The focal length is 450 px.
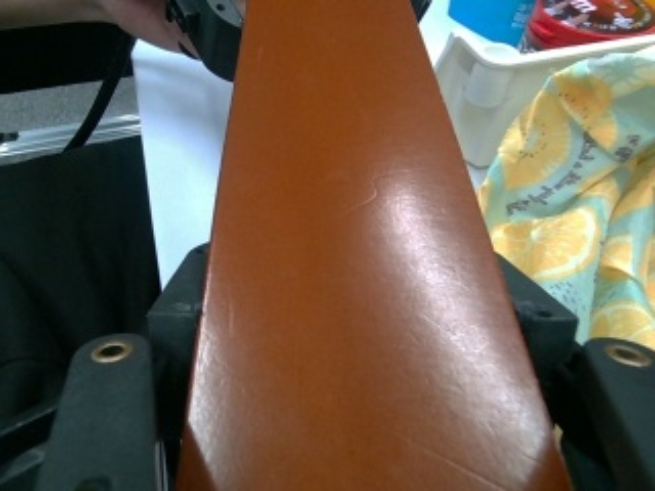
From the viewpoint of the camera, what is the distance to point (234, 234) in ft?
0.257

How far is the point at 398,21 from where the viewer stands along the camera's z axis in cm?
13.1

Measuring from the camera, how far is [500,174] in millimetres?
193

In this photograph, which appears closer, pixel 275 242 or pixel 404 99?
pixel 275 242

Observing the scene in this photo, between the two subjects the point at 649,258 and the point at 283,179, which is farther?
the point at 649,258

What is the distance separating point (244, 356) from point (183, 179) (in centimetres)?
21.5

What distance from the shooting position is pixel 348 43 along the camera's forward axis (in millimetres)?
119

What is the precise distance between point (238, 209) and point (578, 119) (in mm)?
177

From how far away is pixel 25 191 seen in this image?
310 millimetres

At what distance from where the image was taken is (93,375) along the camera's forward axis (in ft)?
0.193

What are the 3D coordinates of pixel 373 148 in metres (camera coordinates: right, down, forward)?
(0.009, -0.020, 0.093)

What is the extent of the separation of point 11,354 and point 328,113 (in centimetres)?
24.9

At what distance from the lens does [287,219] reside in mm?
81

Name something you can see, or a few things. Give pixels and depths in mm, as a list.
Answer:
- box [359, 254]: 77 mm

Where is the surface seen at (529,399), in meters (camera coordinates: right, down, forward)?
(0.028, 0.022, 0.064)

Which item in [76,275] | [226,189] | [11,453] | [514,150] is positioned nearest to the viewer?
[11,453]

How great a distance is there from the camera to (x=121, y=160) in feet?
1.127

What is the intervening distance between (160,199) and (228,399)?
0.209 m
